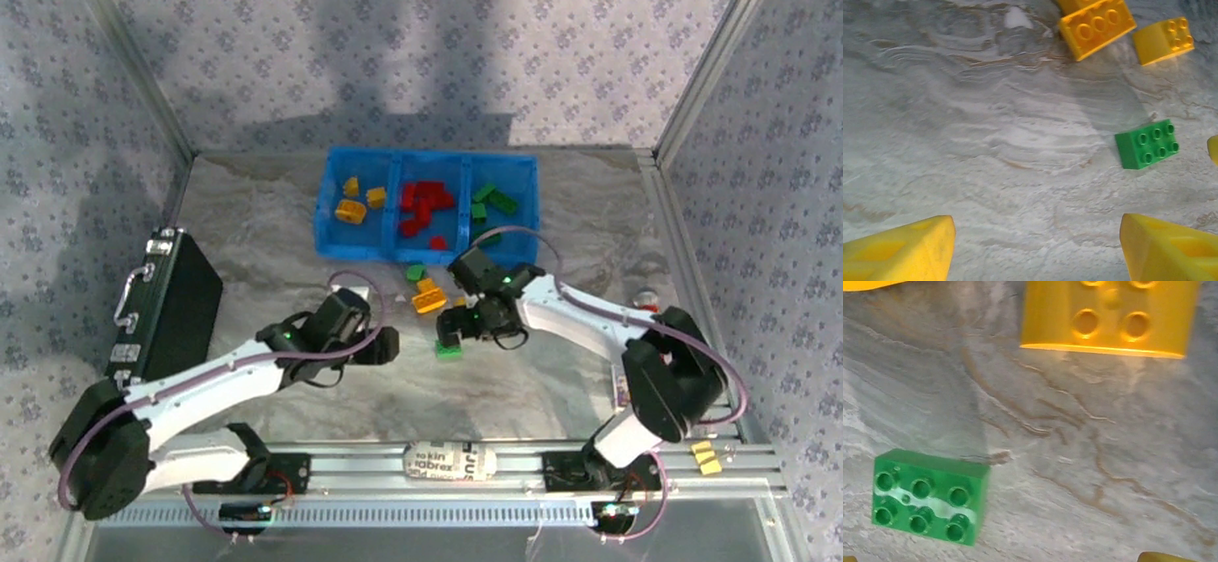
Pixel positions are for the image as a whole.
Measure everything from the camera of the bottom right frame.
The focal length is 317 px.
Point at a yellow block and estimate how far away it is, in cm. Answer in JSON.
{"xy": [1111, 305], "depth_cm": 10.4}
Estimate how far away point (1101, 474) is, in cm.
13.8
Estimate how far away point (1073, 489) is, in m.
0.142
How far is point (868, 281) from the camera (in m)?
0.124
